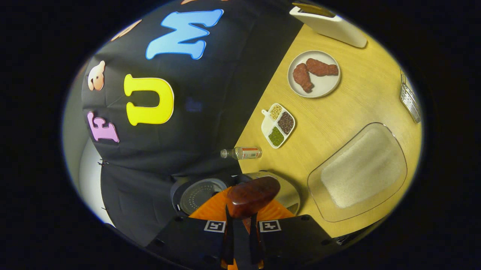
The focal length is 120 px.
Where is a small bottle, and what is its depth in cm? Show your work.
Location: (242, 153)
Edges: (220, 153), (262, 153)
Size in pixels = 262 - 220 = 42 px
Actual size: about 19.8 cm
Distance from the camera = focal length * actual size / size in pixels = 120 * 19.8 / 42 = 56.6 cm
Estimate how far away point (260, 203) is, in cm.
7.1
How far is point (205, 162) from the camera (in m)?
0.847
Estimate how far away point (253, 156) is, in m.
0.562
